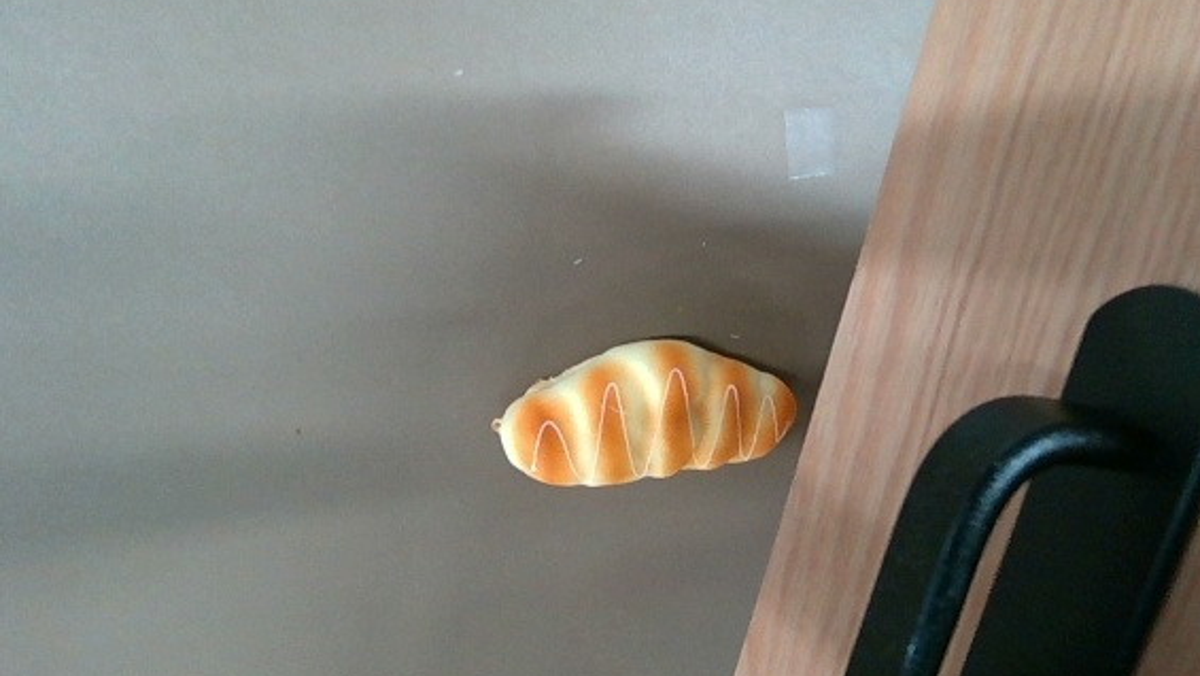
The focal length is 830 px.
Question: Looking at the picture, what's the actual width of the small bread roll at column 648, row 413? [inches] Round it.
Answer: The small bread roll at column 648, row 413 is approximately 2 in in width.

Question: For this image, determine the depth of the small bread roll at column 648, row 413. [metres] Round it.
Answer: The range from the camera to the small bread roll at column 648, row 413 is 0.35 m.

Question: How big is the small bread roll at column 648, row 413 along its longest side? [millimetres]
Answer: Lengthwise, the small bread roll at column 648, row 413 comes in at around 132 mm.

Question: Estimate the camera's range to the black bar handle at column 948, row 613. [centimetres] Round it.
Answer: Measured from the camera, the black bar handle at column 948, row 613 is 12 cm away.

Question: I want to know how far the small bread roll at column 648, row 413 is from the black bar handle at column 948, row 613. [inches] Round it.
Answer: From the small bread roll at column 648, row 413 to the black bar handle at column 948, row 613 it is 9 in.

